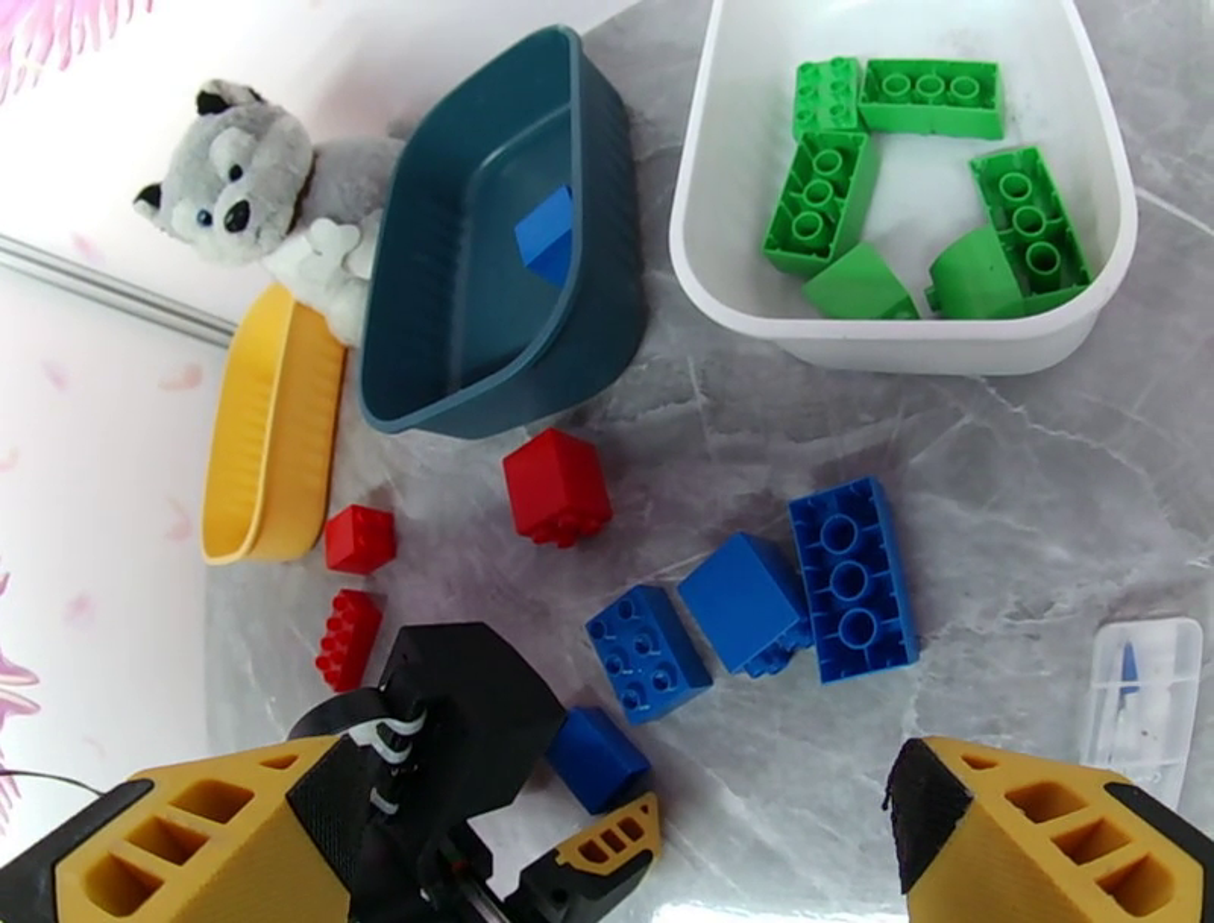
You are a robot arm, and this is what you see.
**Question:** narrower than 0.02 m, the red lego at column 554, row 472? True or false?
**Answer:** False

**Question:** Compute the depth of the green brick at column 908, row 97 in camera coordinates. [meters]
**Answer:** Estimated at 0.215 m.

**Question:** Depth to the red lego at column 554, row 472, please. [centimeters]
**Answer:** 27.3 cm.

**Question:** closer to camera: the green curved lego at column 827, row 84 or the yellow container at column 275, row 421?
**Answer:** The green curved lego is closer to the camera.

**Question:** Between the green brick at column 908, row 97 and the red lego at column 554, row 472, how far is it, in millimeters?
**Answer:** Around 225 mm.

